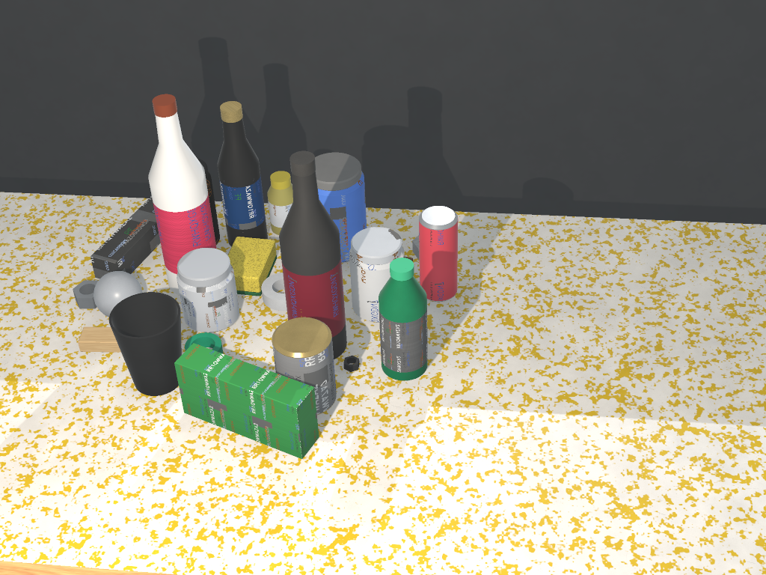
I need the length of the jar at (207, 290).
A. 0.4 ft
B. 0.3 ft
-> A
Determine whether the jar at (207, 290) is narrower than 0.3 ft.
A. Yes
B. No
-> A
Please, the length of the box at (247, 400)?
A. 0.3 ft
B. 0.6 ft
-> B
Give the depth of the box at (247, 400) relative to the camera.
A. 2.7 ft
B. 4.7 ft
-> B
